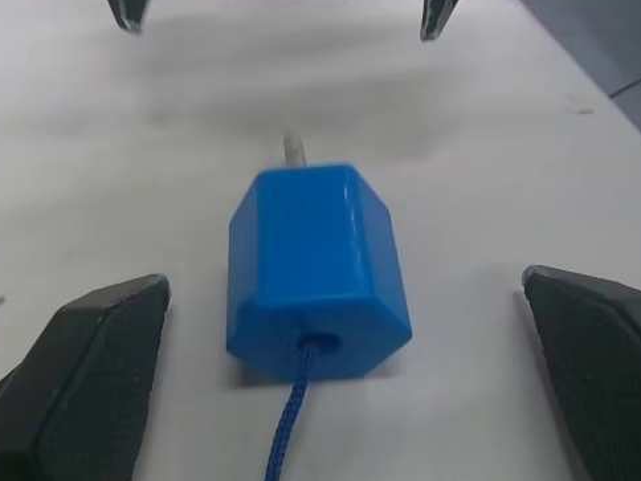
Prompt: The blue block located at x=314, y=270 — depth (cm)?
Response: I'd estimate 8.2cm.

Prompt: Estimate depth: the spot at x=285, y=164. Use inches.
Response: I'd estimate 5.3in.

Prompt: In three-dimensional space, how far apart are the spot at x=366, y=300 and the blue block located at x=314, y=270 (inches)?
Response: About 0.4in.

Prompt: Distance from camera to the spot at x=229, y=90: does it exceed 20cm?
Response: no

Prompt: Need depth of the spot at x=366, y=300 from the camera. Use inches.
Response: I'd say 3.1in.

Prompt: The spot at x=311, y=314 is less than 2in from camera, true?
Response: no

